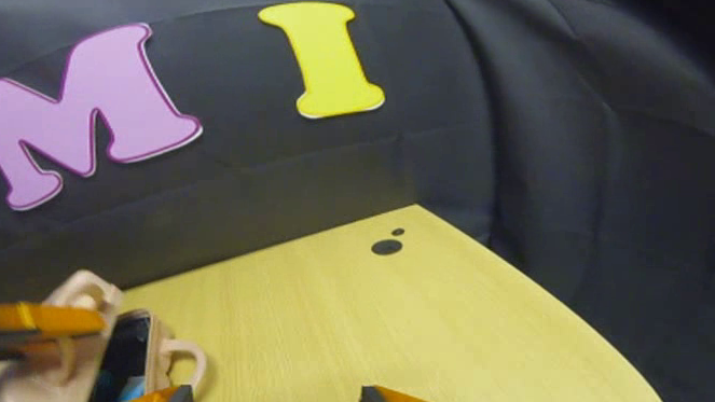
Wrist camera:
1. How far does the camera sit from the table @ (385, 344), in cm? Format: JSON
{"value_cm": 37.8}
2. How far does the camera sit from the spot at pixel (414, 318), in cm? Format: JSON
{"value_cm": 41.8}
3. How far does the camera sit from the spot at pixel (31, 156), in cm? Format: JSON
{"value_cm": 32.4}
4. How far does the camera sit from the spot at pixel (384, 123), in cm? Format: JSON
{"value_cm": 61.5}
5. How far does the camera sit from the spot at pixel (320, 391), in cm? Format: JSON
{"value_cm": 31.2}
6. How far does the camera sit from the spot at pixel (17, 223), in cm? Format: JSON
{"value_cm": 34.5}
